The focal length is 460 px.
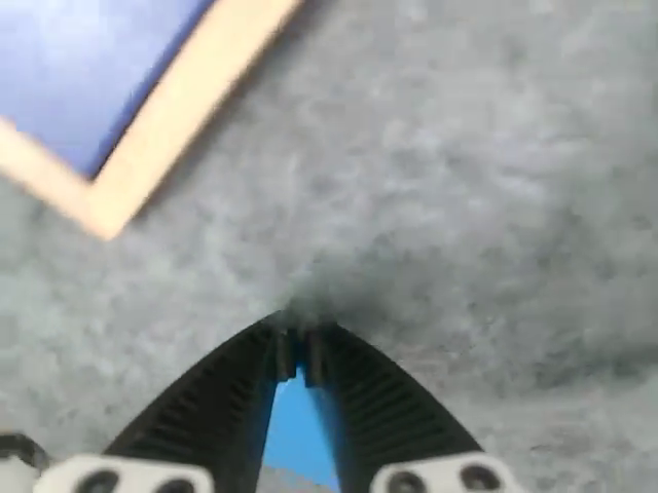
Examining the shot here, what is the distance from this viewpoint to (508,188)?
0.314 feet

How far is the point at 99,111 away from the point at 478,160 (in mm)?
74

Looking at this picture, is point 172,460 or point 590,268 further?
point 590,268

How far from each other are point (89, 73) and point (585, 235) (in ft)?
0.339

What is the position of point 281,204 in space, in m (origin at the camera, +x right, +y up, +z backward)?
(-0.013, 0.009, -0.103)

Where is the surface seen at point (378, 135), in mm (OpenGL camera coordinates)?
(8, 22, -93)

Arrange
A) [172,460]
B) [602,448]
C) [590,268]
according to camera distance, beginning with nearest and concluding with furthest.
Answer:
[172,460] → [590,268] → [602,448]

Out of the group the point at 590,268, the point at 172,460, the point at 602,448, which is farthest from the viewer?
the point at 602,448

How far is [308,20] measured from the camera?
0.084m

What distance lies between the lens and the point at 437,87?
0.287ft

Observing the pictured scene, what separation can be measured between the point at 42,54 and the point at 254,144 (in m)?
0.041

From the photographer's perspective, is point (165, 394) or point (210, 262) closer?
point (165, 394)

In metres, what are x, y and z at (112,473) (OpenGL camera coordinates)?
(-0.034, -0.035, -0.071)

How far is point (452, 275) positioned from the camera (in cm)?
10.7

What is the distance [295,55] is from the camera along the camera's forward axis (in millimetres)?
87

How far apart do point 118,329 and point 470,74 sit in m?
0.107

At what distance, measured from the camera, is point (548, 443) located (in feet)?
0.425

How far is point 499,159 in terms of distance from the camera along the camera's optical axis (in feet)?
0.305

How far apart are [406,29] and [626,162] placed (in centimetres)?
5.0

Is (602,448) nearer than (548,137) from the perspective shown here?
No

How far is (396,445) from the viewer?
0.082 m

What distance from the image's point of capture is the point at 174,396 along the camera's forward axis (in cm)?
9.1

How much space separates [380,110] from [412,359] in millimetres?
64
